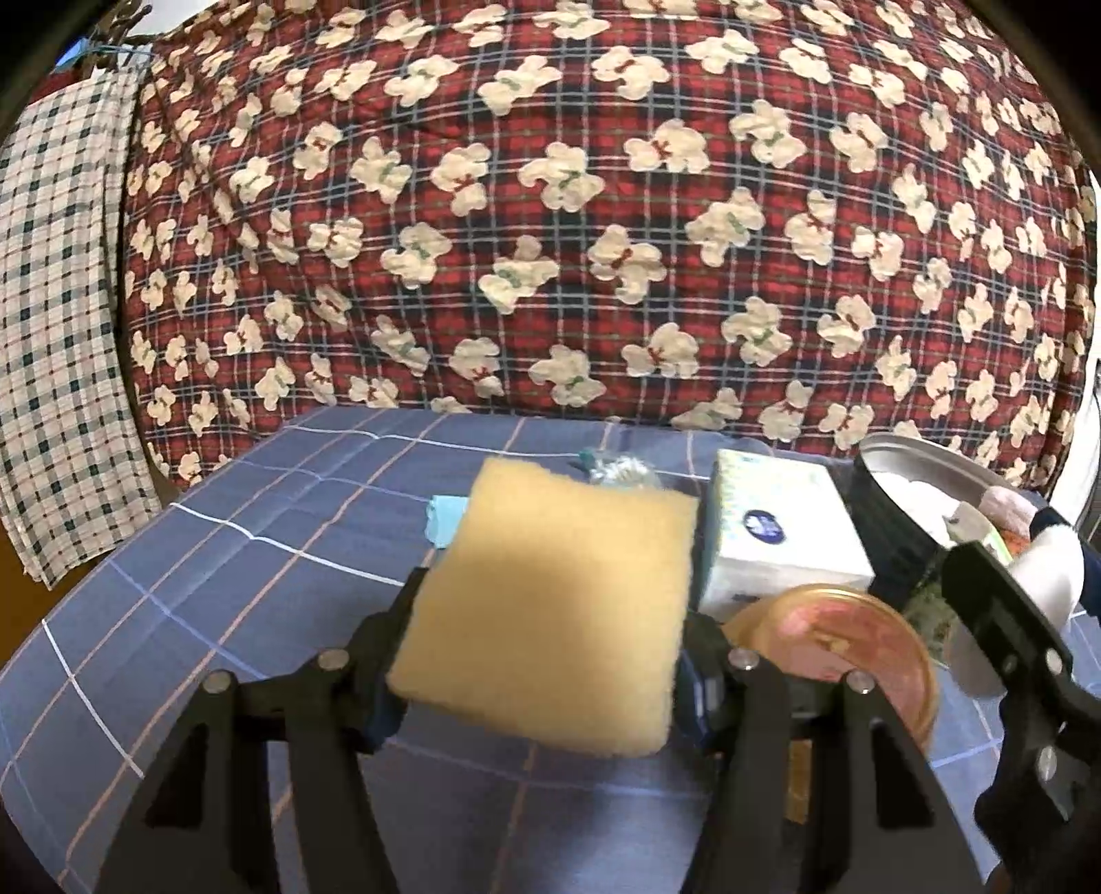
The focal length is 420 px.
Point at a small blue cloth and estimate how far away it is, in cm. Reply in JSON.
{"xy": [445, 510], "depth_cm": 28.0}
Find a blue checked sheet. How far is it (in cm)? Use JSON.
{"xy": [258, 572], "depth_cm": 23.0}
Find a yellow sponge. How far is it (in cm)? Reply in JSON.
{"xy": [544, 631], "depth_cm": 7.9}
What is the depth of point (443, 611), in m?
0.081
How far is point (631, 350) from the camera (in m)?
0.397
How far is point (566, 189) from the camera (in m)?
0.322
